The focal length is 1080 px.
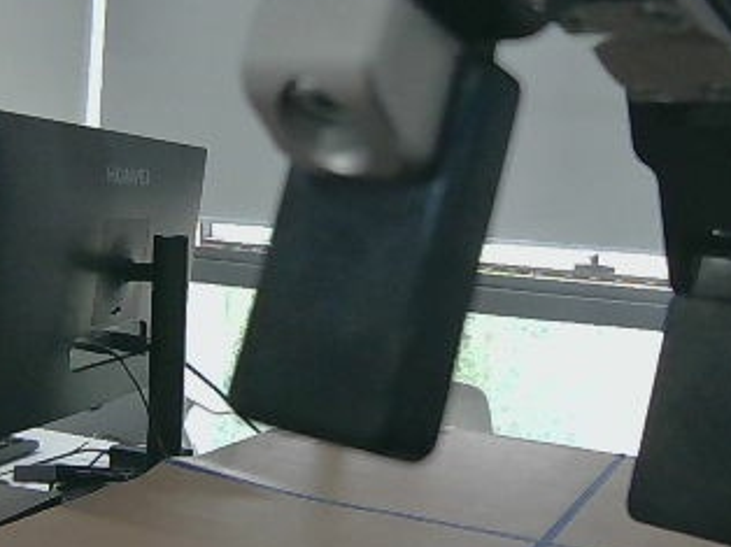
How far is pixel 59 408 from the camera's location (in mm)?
1145

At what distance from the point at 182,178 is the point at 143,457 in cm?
36.1

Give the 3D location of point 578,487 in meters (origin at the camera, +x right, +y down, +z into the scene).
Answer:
(0.225, 0.226, 1.139)

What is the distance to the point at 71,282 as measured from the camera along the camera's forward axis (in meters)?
1.132

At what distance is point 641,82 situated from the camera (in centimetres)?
15.6

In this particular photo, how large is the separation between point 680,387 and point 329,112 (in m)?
0.111

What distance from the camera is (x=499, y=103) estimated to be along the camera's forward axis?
0.112 meters

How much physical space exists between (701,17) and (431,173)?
0.051m

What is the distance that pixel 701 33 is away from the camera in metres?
0.141

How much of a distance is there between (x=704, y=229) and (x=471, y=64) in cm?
9.4

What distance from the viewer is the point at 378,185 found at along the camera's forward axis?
113 millimetres

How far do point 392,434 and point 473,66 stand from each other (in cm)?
3.9

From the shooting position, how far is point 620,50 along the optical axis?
0.148 metres

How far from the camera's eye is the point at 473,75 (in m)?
0.110

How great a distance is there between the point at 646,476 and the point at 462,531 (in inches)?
31.11

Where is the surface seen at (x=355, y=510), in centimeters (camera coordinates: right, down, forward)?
(-0.9, 21.9, 99.8)

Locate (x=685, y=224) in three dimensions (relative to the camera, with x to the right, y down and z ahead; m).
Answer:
(0.057, -0.009, 0.190)

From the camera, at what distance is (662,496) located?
19.0 centimetres
